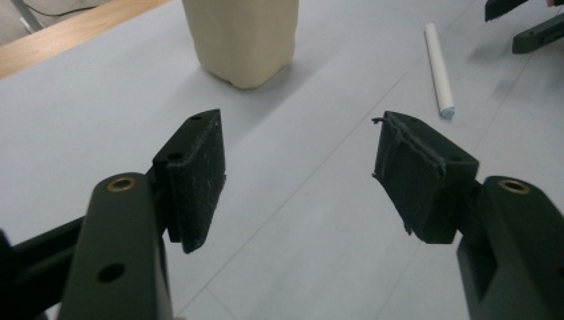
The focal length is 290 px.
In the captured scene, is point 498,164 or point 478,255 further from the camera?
point 498,164

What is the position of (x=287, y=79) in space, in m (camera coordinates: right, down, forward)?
(0.006, -0.082, 0.293)

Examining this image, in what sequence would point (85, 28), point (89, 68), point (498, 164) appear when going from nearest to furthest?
point (498, 164), point (89, 68), point (85, 28)

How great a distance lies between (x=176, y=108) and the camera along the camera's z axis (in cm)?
26.8

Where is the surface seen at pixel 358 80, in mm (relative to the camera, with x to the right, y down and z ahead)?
(78, -81, 294)

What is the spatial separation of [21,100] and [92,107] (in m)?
0.069

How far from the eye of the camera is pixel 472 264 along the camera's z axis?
72mm

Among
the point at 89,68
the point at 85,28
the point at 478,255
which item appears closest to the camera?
the point at 478,255

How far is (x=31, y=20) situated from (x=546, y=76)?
1.799 meters

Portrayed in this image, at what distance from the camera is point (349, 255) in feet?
0.640

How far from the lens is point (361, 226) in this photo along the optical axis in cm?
20.7

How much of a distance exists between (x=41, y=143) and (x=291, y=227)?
0.223 meters

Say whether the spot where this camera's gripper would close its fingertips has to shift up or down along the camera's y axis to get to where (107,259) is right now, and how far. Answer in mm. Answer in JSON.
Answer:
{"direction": "down", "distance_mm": 24}

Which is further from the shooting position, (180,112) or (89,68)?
(89,68)

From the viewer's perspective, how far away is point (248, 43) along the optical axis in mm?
232

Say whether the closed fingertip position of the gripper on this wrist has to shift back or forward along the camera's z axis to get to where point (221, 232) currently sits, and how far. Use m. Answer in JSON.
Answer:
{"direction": "forward", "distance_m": 0.096}

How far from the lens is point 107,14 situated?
0.392 meters

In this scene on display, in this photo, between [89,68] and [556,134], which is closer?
[556,134]

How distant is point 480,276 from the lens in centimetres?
7.0

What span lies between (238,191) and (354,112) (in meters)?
0.130

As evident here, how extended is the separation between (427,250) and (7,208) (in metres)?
0.303

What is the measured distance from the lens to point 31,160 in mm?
233

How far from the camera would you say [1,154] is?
0.776 ft

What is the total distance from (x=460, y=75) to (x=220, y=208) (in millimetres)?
281

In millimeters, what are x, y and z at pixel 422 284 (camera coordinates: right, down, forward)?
(91, 80, 185)

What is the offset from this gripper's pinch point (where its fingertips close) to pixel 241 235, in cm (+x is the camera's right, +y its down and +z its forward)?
(-3.3, 5.7, 9.5)

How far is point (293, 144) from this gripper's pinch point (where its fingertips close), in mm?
139
